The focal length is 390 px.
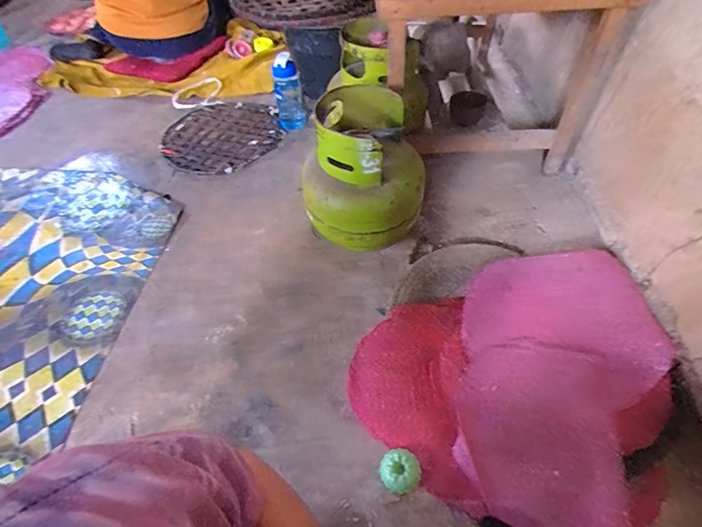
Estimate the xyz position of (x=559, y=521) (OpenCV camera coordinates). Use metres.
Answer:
(0.288, 0.357, 0.541)

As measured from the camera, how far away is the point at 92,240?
3.030 feet

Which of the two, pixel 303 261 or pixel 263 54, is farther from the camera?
pixel 263 54

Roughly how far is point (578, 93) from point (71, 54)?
184.9 centimetres

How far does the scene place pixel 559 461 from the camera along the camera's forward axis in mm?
590

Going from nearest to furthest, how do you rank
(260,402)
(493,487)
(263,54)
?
(493,487) → (260,402) → (263,54)

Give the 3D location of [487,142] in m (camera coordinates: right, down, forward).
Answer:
(0.336, -0.297, 0.967)

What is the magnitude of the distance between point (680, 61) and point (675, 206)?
0.804 feet

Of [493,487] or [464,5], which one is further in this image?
[464,5]

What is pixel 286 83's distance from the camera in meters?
1.117

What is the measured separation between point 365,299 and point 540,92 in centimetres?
86.6

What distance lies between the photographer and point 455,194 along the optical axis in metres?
1.018

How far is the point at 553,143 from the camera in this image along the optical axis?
0.969 meters

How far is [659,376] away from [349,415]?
0.513m

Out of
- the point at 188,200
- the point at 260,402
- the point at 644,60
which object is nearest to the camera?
the point at 260,402

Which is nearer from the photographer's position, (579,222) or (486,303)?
(486,303)

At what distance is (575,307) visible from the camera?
0.744m

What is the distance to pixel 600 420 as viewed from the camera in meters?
0.618

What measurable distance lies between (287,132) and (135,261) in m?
0.565

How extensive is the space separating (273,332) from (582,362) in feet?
1.821

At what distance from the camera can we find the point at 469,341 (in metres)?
0.725

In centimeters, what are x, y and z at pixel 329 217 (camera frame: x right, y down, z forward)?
(-4.3, -9.2, 78.7)

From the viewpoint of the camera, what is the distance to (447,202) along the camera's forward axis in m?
1.000
